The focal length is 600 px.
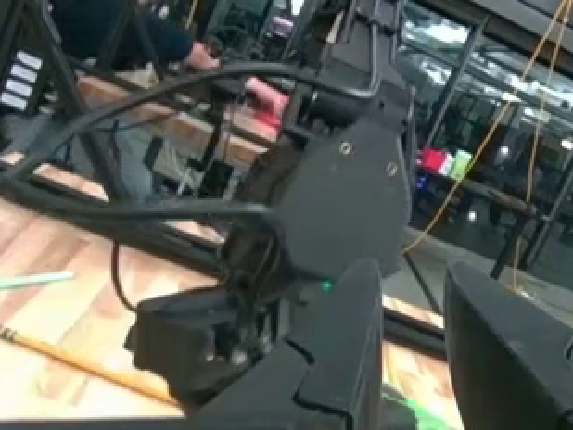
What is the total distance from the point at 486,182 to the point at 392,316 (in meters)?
3.84

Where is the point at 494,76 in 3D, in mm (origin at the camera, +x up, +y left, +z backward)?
(1021, -1538, -4268)

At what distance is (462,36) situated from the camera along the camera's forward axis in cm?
422.2

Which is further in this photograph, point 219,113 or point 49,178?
point 219,113

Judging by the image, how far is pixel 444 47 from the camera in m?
4.25

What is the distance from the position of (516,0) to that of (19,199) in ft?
13.86

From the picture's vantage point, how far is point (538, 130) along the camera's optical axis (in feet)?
14.18

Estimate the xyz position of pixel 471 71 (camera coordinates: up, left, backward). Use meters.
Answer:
(1.058, -1.368, -4.271)

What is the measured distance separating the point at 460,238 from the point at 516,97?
3.756 feet

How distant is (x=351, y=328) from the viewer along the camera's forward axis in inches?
3.04

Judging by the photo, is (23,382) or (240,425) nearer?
(240,425)

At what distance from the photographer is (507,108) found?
430.6cm

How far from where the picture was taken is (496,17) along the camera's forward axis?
13.697ft

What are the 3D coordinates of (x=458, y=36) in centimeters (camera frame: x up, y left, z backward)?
(130.4, -125.9, -422.3)

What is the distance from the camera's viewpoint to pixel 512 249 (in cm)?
449.9

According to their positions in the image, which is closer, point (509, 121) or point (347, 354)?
point (347, 354)

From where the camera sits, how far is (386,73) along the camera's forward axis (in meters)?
0.37

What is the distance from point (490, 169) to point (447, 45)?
3.225 feet

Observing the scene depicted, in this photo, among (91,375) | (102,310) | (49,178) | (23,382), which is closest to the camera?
(23,382)

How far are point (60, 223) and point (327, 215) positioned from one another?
22.78 inches

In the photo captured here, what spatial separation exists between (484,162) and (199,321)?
14.482 ft

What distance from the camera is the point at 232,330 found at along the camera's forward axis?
0.29m

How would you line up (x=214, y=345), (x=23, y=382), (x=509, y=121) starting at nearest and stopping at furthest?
(x=214, y=345), (x=23, y=382), (x=509, y=121)
